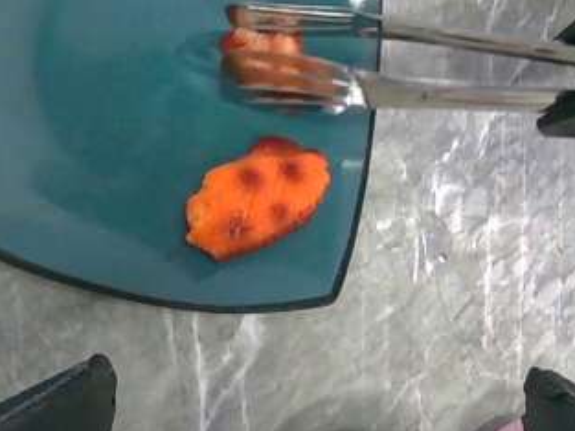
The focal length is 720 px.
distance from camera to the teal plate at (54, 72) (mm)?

About 285 mm from the camera.

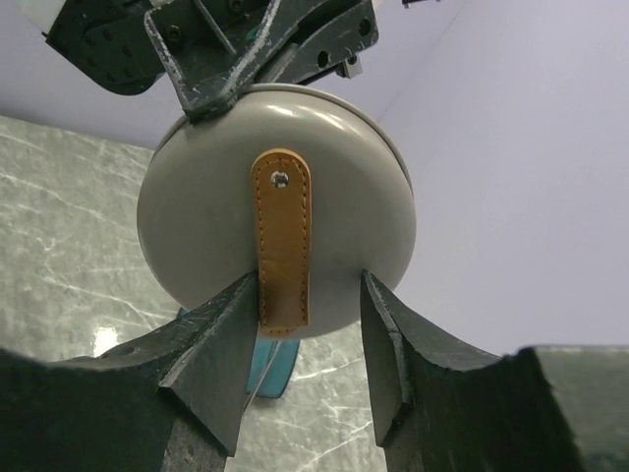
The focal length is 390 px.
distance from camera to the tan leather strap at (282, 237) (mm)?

About 130 mm from the camera.

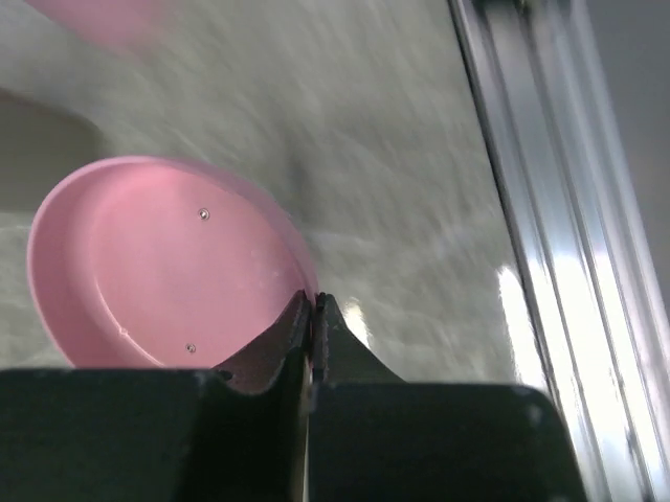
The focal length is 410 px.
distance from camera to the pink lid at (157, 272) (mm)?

About 165 mm from the camera.

